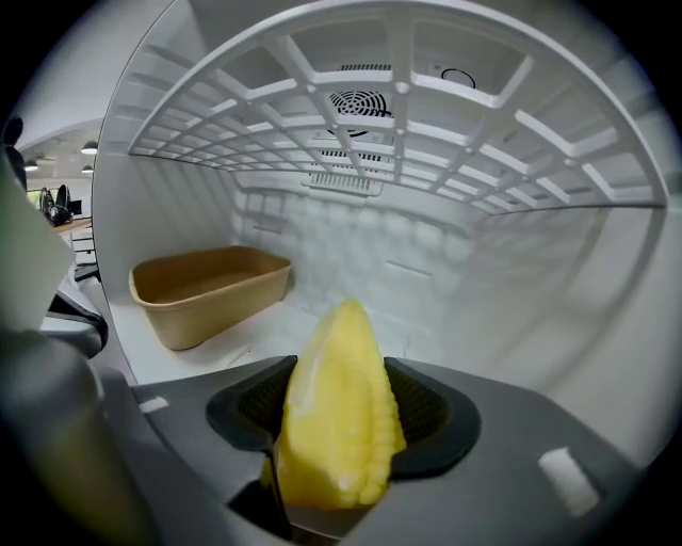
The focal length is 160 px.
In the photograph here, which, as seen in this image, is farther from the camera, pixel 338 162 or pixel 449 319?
pixel 449 319

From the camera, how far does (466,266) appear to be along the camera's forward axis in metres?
0.156

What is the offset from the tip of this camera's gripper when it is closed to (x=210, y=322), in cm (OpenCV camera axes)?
(-10.0, -1.6, 0.1)

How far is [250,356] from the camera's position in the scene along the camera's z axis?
11.3cm

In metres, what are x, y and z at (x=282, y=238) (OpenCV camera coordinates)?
(-0.086, -0.056, 0.224)

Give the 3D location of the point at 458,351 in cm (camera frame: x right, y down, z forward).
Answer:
(11.1, 7.1, 12.6)

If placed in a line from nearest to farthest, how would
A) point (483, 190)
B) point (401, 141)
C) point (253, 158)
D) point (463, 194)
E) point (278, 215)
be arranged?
point (401, 141)
point (483, 190)
point (463, 194)
point (253, 158)
point (278, 215)

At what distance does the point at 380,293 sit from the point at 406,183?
0.129 m

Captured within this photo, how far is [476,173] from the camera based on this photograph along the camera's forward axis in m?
0.072

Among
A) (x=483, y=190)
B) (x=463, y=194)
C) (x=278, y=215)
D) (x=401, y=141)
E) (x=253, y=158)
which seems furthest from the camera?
(x=278, y=215)

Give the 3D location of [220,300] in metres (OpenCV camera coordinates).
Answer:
(-0.097, 0.019, 0.109)

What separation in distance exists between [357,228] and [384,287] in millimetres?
80

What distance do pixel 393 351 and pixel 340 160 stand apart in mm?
191

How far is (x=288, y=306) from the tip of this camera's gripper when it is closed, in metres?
0.103

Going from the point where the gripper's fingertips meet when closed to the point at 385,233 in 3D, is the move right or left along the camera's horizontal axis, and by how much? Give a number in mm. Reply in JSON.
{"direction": "right", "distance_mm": 58}

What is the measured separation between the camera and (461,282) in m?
0.159

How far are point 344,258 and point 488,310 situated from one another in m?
0.162

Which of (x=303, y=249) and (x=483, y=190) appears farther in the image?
(x=303, y=249)

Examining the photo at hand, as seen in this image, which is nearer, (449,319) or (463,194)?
(463,194)

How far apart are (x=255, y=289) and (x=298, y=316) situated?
2.35 inches

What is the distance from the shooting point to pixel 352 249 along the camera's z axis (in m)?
0.200

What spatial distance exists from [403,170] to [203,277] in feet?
0.846

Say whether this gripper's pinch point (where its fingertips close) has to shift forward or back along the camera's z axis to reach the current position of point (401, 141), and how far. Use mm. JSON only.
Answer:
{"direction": "back", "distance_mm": 36}

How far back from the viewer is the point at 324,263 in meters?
0.215

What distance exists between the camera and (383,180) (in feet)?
0.476

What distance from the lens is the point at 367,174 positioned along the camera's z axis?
0.142m

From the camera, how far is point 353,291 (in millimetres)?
212
